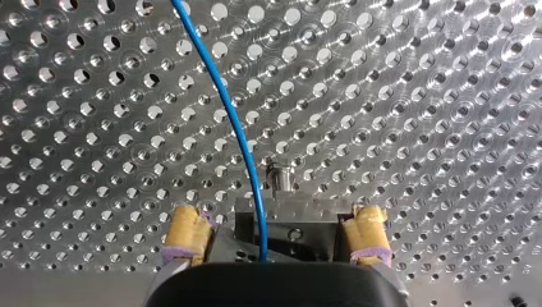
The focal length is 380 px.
I need the actual distance from the spot at (106, 95) to the spot at (238, 283), not the on-screen one. I need it in mm. A rough figure will do. Digits only.
=> 195
Looking at this photo, what's the depth of the spot at (344, 97) (mm)? A rough figure will do. Digits only.
=> 242
the spot at (238, 283) or the spot at (450, 133) nearer to camera
=> spot at (238, 283)
Please determine how far apart the spot at (410, 64) and the spot at (344, 97) are. I need it in mm. A rough figure will do. Digits only.
=> 43
Report the depth value at the spot at (86, 110). I need it in mm. A rough figure will do. Digits only.
=> 243
Where along the depth axis is the spot at (410, 64), counting from the camera (mm)? A rough figure will do. Digits only.
=> 233
